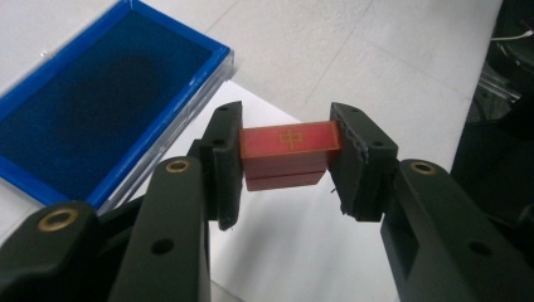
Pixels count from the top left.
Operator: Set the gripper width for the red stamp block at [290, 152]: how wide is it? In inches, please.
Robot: About 1.3 inches
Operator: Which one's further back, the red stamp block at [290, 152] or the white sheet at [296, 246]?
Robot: The white sheet
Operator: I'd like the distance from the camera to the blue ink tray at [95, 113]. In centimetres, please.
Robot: About 15.2 centimetres
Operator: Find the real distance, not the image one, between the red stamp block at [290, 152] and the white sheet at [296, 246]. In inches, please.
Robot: About 2.9 inches
